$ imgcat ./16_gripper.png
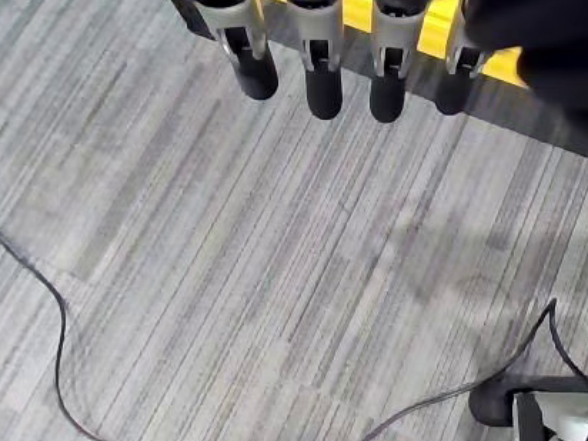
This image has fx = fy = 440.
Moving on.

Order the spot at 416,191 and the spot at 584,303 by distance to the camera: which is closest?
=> spot at 584,303
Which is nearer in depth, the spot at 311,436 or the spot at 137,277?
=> spot at 311,436
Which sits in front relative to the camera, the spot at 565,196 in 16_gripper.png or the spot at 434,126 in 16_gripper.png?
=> spot at 565,196 in 16_gripper.png
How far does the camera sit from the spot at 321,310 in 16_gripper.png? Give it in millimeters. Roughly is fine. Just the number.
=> 639
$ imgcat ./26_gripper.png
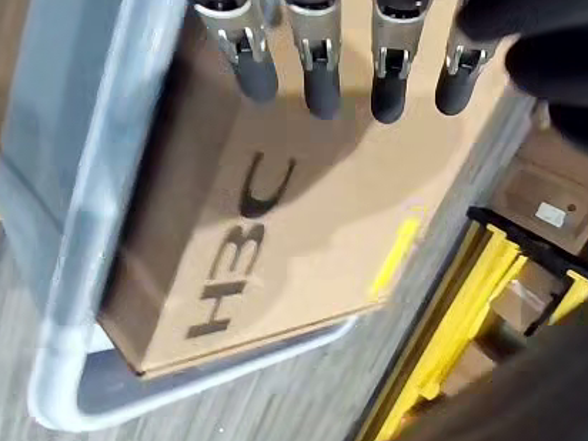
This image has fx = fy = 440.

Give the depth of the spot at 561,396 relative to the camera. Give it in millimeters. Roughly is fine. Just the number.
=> 162
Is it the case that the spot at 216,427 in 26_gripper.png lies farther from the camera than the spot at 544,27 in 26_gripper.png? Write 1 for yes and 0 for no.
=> 1
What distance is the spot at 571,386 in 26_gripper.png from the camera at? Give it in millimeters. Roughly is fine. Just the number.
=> 165
